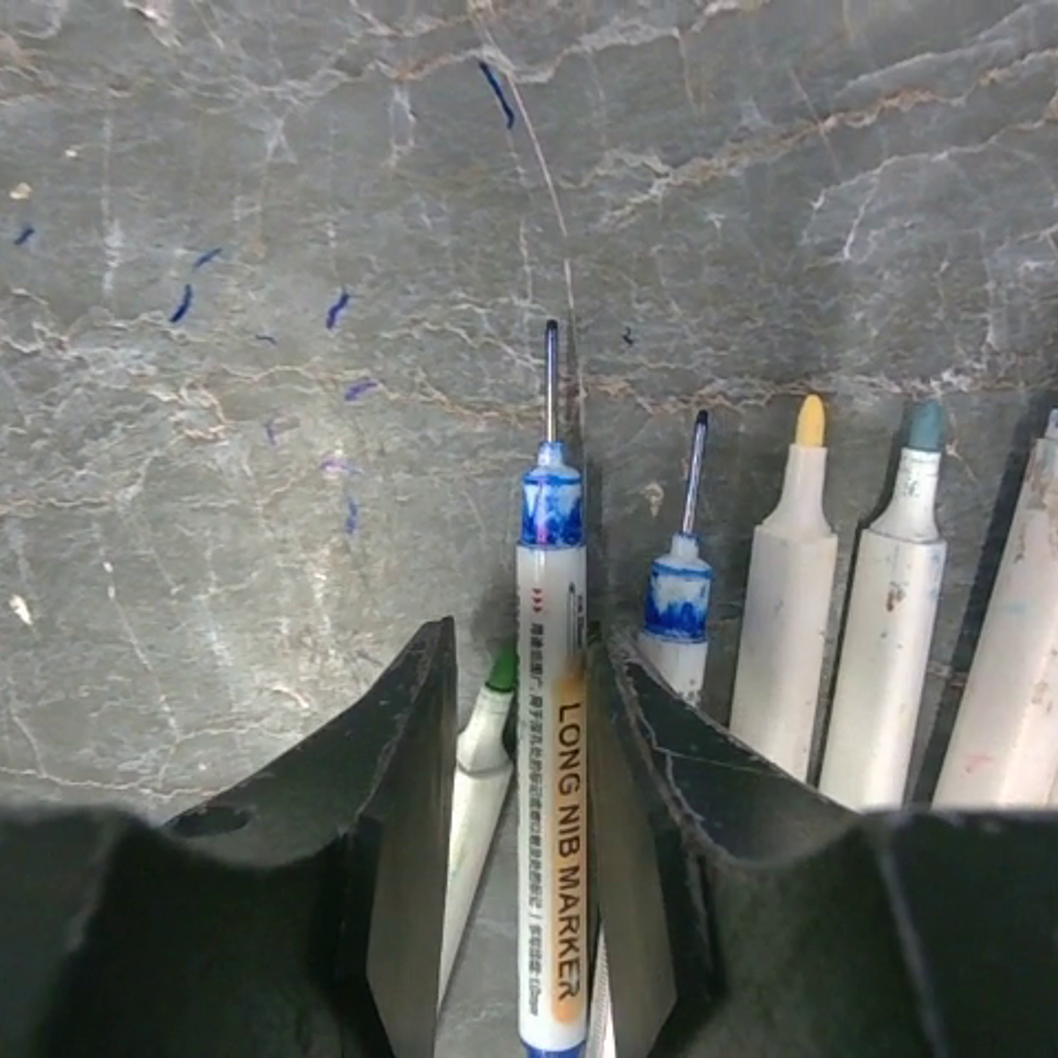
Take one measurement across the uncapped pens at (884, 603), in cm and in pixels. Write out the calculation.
Physical size ≈ 1.2 cm
Edge pixels: (851, 598), (936, 613)
Size in the image = √((936 − 851)² + (613 − 598)²) = 86 px
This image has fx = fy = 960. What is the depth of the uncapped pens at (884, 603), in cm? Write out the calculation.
Depth = focal length × physical size / size in the image = 960 × 1.2 / 86 = 13.4 cm
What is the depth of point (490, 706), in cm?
16.0
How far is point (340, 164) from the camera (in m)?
0.154
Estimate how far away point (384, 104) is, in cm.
15.2
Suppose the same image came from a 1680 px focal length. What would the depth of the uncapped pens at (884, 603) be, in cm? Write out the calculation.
Depth = focal length × physical size / size in the image = 1680 × 1.2 / 86 = 23.4 cm
